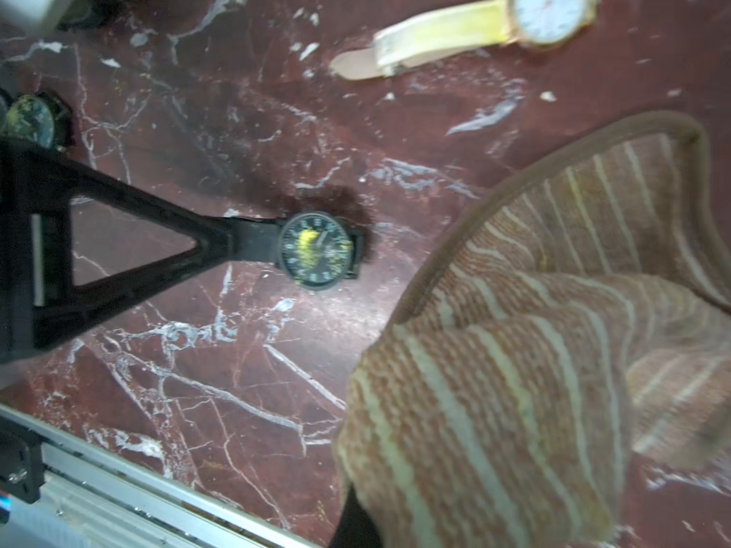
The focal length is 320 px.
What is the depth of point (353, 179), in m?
0.180
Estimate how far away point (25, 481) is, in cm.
30.7
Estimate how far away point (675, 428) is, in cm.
15.6
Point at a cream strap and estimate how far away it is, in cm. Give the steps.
Position in the image: (435, 34)
Edges: (331, 66), (509, 15)
Apparent size = sqrt((509 - 331)**2 + (66 - 15)**2) = 185 px
Physical size ~ 8.5 cm
Distance from the camera = focal length * physical size / apparent size = 320 * 8.5 / 185 = 14.7 cm
